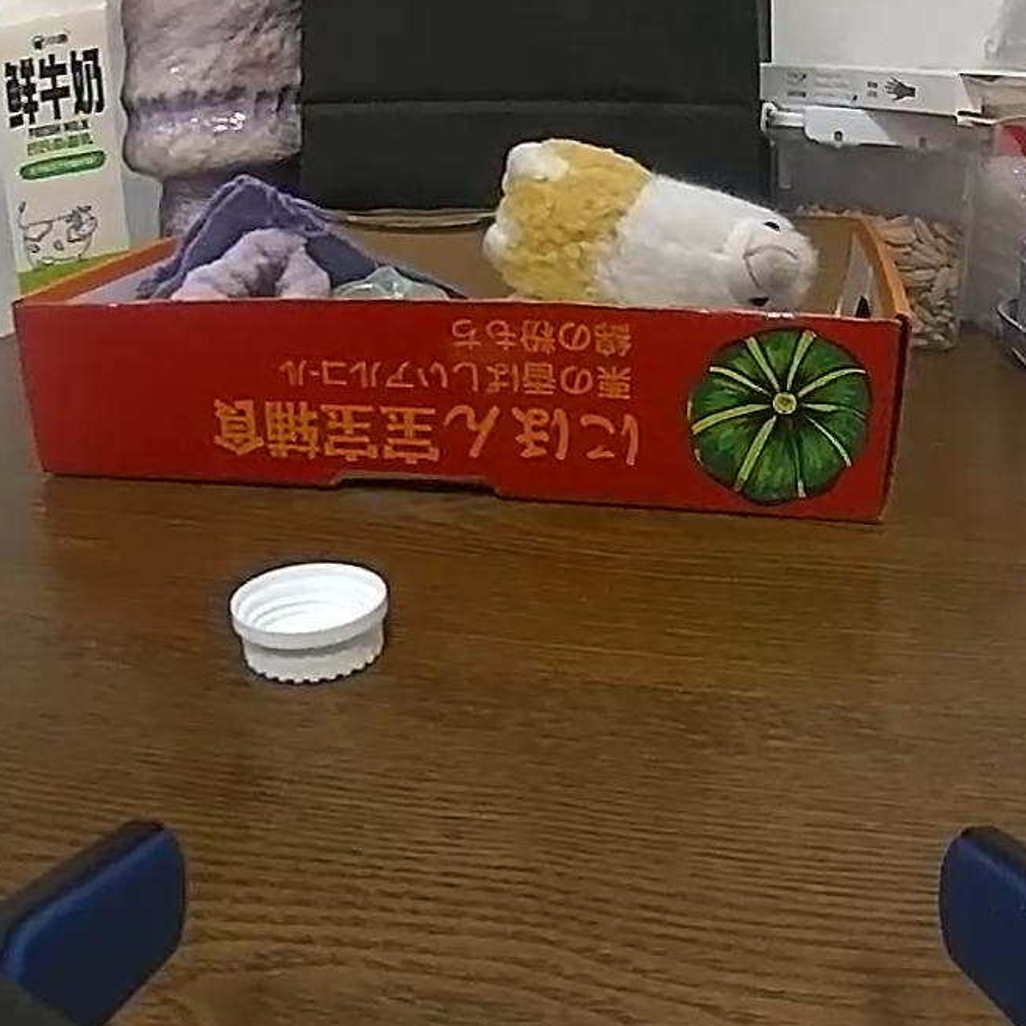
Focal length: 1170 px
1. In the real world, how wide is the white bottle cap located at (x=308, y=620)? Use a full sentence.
The white bottle cap located at (x=308, y=620) is approximately 1.6 inches in width.
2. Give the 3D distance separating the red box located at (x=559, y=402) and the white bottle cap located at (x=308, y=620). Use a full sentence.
Taking depth into account, the red box located at (x=559, y=402) and the white bottle cap located at (x=308, y=620) are 5.1 inches apart.
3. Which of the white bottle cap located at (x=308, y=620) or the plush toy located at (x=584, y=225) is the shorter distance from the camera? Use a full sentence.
When the white bottle cap located at (x=308, y=620) and the plush toy located at (x=584, y=225) are compared by distance to the camera, the closer is the white bottle cap.
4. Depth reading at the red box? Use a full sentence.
From the lens, the red box is about 15.0 inches away.
